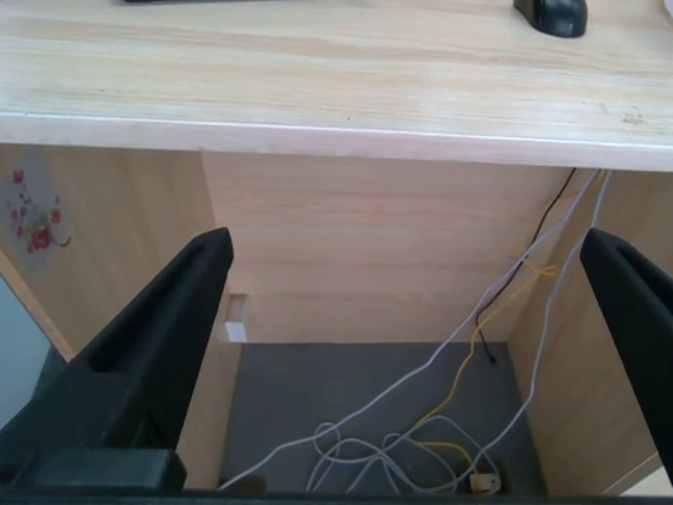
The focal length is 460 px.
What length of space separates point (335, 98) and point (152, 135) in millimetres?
110

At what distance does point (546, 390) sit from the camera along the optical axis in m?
1.069

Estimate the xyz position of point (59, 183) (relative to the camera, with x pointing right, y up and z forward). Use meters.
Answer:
(-0.244, 0.061, 0.442)

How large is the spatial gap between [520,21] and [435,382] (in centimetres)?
96.9

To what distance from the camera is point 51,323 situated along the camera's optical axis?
1.491 feet

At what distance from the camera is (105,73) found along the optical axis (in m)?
0.315

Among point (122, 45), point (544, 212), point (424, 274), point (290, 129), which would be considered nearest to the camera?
point (290, 129)

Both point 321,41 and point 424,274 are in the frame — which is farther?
point 424,274

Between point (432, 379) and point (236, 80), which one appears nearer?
point (236, 80)

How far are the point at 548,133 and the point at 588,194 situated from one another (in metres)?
0.723

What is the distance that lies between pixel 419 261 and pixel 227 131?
0.833m

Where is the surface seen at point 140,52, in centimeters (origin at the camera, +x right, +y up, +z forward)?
(-13.4, 13.8, 34.0)

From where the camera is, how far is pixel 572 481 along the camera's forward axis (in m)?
0.955

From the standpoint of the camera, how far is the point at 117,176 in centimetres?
54.5

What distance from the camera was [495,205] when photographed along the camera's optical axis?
3.108ft

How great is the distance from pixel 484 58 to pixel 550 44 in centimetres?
8.0

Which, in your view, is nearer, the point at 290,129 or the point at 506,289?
the point at 290,129

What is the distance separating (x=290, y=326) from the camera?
1.223 metres

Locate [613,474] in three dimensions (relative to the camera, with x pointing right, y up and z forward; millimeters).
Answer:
(510, -409, 821)

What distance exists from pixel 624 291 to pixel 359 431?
1.111 meters

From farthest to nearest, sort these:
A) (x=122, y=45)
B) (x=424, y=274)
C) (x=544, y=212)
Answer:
(x=424, y=274) > (x=544, y=212) > (x=122, y=45)

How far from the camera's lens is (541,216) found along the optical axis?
38.22 inches

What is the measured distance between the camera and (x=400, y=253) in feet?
3.423
